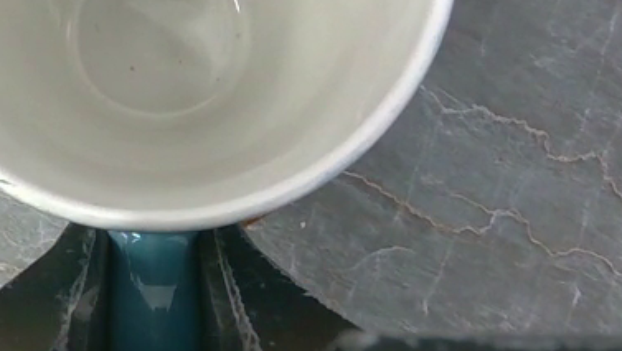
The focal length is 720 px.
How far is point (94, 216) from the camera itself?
8.7 cm

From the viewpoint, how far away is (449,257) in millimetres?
223

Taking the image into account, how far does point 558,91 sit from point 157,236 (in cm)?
15.5

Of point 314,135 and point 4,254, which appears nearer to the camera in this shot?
point 314,135

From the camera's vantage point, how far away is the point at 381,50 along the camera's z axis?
9.8cm

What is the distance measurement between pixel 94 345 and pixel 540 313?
0.176m

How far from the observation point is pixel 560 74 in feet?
0.732

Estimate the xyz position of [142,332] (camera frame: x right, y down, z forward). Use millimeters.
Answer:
(-25, 23, 103)

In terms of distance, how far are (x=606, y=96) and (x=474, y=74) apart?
38 millimetres

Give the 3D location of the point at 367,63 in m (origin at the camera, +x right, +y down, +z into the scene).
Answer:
(0.007, -0.016, 0.101)

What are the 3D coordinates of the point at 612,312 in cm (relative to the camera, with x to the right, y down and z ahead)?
(8.5, 3.9, 23.2)

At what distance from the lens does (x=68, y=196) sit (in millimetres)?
88

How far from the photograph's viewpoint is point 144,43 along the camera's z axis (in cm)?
15.1

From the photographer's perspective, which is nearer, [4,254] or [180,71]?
[180,71]

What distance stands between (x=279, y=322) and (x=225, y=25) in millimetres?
87

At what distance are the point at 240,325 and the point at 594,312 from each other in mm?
176

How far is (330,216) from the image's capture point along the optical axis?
216 millimetres

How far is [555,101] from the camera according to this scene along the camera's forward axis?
224mm

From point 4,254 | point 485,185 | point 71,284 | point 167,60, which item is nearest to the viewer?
point 71,284

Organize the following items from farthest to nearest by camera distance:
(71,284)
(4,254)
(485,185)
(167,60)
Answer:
(485,185)
(4,254)
(167,60)
(71,284)

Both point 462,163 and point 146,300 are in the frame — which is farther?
point 462,163

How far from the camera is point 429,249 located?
0.222 meters
